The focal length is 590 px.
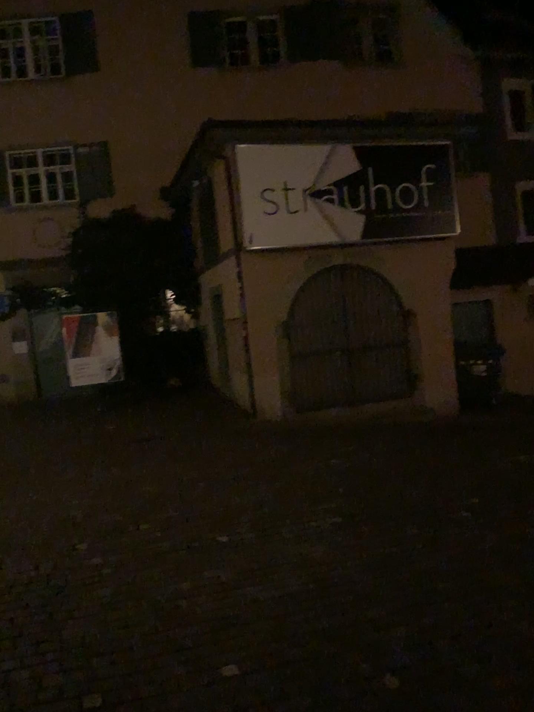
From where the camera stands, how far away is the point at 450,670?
2646mm

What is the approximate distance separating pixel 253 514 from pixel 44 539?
5.33 ft

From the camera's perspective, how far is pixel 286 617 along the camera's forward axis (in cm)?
317

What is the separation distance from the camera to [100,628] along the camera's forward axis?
3.11m

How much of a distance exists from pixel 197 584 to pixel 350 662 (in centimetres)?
120

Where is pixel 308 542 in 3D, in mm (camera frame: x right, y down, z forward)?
(310, 1400, 4258)

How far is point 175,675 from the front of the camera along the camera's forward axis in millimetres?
2674

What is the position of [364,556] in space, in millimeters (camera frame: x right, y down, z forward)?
(665, 1403, 3980)

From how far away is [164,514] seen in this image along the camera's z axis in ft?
16.2

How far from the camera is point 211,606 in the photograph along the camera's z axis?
3.32 m

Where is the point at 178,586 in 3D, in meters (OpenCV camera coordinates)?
(-0.53, 1.45, 3.59)

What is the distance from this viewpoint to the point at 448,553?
400 centimetres

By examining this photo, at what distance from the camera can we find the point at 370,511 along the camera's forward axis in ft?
16.1

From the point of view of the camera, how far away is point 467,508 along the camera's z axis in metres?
4.90
